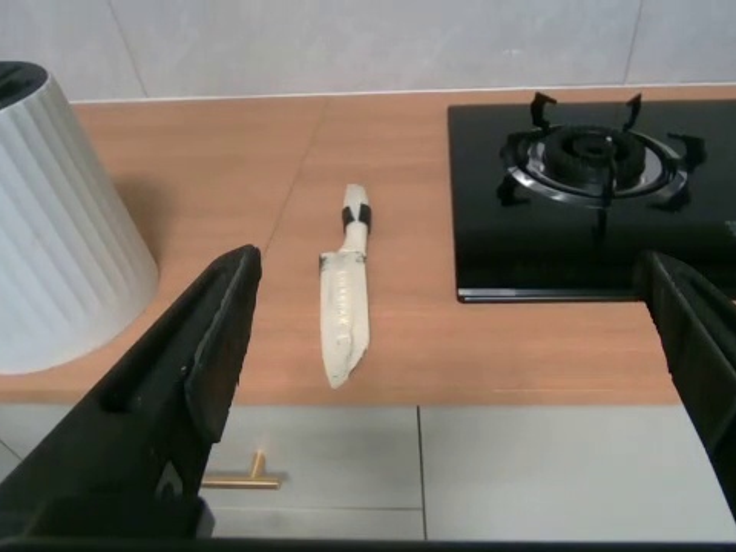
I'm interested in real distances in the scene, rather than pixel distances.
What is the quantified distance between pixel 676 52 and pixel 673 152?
253 mm

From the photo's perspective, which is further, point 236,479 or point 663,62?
point 663,62

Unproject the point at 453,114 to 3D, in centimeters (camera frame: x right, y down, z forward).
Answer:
(12.1, -22.9, 70.1)

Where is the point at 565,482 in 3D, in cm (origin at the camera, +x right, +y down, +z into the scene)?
(18.8, 19.7, 46.2)

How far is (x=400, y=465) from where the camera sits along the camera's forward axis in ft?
1.46

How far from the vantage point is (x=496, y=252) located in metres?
0.48

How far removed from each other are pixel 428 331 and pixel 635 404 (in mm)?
166

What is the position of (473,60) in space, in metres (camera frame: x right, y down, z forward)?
(0.160, -0.328, 0.751)

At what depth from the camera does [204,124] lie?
760 mm

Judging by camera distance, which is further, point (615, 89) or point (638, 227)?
point (615, 89)

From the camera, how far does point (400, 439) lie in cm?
40.9

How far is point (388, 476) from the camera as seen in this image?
46.8 cm

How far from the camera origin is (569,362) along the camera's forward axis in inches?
14.86

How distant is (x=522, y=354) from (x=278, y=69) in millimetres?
615

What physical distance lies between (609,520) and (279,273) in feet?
1.50

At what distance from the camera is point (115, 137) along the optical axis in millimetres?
756

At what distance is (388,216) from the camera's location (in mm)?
543

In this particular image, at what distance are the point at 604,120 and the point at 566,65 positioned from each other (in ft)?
0.48

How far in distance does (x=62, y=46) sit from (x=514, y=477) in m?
0.89

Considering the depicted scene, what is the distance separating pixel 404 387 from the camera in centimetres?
38.0

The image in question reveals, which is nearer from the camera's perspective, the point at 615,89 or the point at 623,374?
the point at 623,374
